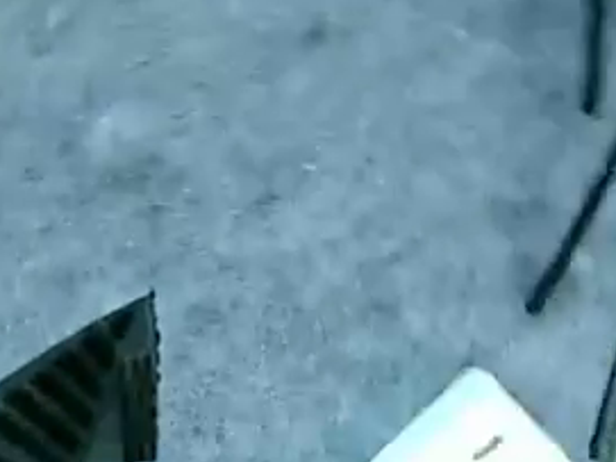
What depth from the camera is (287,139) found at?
21.7 centimetres

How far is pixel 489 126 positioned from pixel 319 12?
0.042 metres

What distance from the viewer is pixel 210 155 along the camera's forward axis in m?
0.218

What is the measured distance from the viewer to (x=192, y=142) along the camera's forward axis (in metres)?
0.218

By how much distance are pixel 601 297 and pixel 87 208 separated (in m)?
0.109

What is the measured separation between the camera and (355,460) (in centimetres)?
22.3

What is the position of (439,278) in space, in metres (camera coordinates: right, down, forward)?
(0.027, 0.010, 0.218)

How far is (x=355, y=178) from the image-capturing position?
21.7 cm

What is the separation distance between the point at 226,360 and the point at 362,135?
0.185ft

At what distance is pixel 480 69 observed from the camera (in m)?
0.214

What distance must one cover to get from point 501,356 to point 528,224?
2.8cm

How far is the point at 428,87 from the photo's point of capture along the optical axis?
214 mm

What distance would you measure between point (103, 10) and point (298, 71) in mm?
44

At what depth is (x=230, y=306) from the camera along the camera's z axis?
22.1cm

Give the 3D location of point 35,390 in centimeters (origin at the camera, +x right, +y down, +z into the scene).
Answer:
(-2.9, 1.7, 10.9)

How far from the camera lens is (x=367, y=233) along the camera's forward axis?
0.218m

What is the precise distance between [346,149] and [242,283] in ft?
0.119

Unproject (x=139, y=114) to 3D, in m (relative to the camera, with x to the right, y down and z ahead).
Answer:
(-0.036, -0.025, 0.218)
